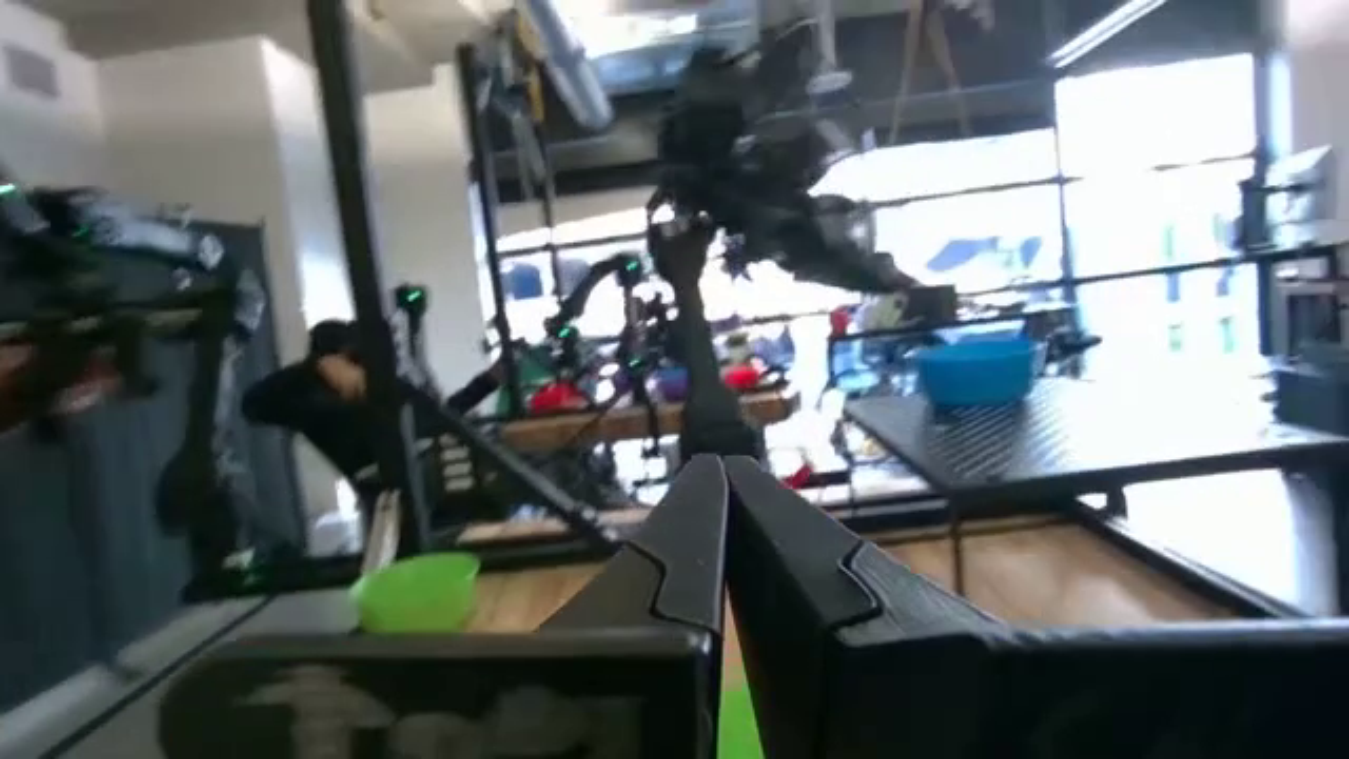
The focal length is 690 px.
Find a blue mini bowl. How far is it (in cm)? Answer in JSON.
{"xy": [972, 372], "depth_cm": 60.7}
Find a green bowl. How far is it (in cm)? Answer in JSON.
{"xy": [414, 599], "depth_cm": 63.0}
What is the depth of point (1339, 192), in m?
3.20
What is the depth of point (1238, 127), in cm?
375.4
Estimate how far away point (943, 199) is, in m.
4.10
